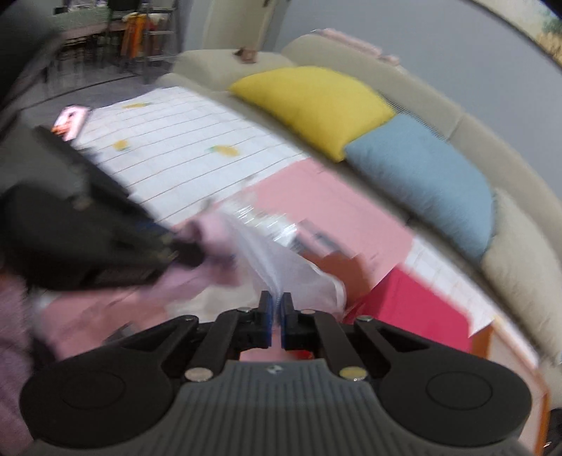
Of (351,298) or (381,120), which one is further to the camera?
(381,120)

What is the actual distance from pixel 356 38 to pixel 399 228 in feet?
4.137

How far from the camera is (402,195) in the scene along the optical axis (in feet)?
1.694

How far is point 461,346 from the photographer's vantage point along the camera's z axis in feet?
0.602

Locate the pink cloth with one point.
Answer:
(214, 239)

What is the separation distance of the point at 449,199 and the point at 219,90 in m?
0.766

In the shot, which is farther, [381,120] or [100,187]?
[381,120]

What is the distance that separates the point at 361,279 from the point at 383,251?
127 millimetres

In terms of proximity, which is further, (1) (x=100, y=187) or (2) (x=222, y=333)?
(1) (x=100, y=187)

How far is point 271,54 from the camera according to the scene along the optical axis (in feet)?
3.503

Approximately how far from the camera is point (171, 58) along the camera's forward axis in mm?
1841

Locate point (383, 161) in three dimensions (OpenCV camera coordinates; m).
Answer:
(0.224, -0.163, 0.516)

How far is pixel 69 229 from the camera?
7.5cm

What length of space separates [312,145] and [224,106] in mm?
290

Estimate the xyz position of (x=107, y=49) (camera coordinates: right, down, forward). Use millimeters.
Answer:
(-2044, -2242, 2018)

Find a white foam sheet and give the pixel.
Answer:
[281,260]

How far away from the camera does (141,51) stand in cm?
183.9

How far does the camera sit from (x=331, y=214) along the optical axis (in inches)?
17.50

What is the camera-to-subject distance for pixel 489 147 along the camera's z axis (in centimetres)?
81.7
